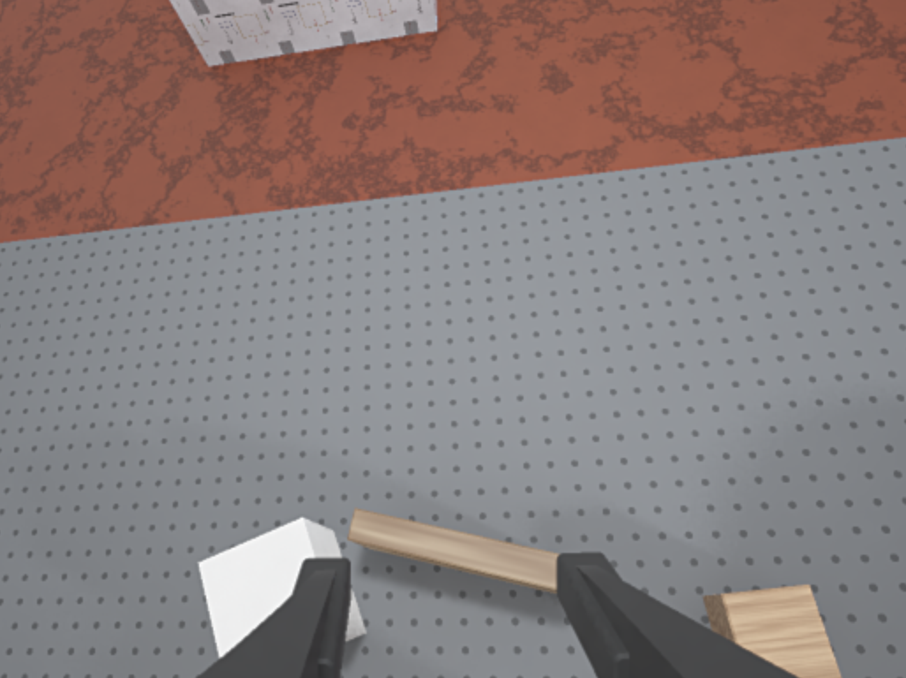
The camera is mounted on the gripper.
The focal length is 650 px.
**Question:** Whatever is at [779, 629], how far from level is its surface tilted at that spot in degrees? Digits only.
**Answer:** 0

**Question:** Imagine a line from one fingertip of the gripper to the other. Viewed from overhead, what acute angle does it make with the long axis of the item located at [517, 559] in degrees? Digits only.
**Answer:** 14

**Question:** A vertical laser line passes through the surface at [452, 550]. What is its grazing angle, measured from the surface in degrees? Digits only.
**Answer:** 90

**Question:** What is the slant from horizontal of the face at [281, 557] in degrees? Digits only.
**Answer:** 0

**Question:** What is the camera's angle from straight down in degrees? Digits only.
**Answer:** 23

